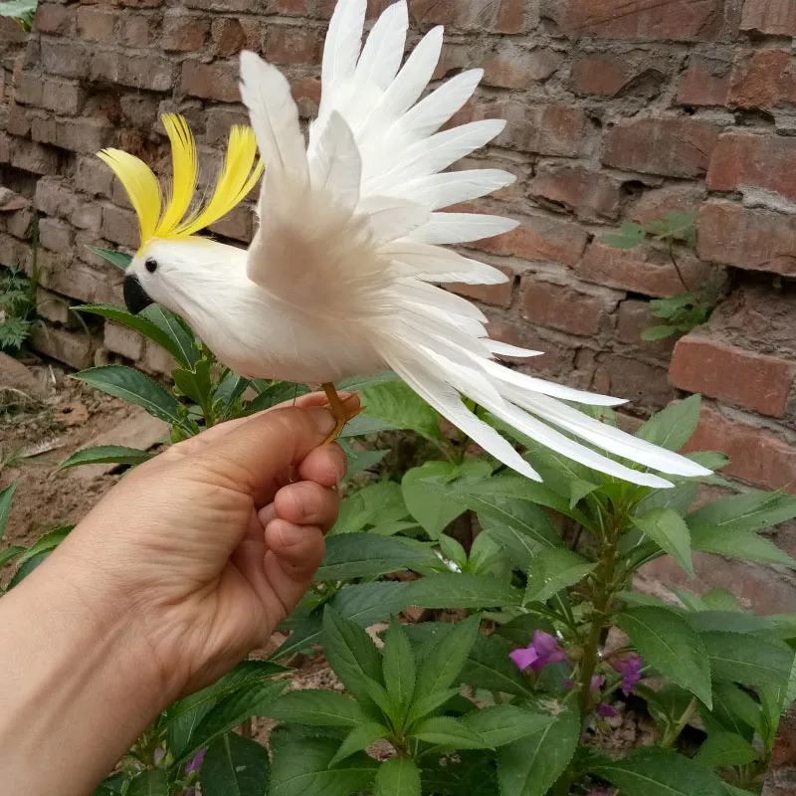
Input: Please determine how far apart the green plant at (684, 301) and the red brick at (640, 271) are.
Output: 0.09 m
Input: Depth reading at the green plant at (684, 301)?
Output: Somewhere near 1.48 m.
